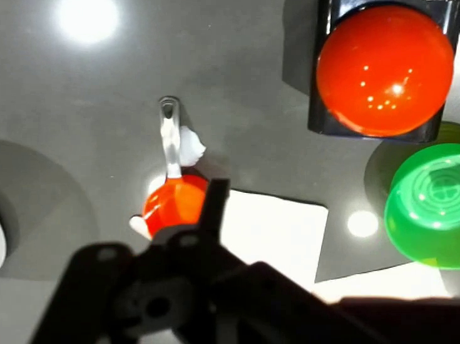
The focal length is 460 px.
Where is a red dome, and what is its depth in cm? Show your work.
Location: (386, 60)
Opposite edges: (316, 71), (452, 71)
Size in pixels = 452 - 316 = 136 px
True size: about 8.6 cm
Depth = focal length * true size / size in pixels = 460 * 8.6 / 136 = 29.1 cm
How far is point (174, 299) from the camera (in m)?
0.113
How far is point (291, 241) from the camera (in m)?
0.479
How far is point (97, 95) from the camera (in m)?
0.432
